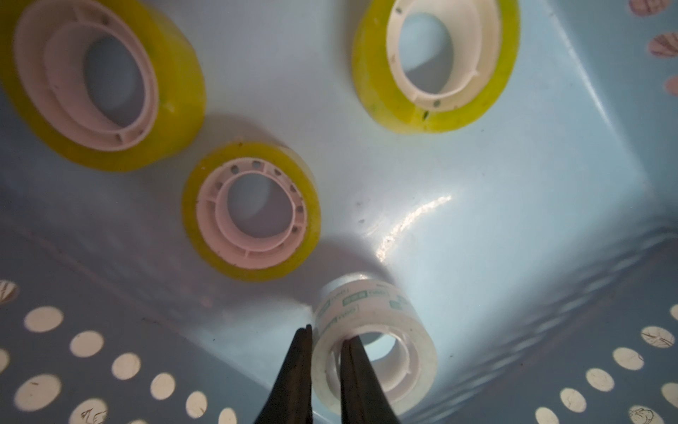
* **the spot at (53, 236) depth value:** 9 centimetres.
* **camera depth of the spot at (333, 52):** 8 centimetres.
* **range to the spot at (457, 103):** 8 centimetres.
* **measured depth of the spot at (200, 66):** 8 centimetres.
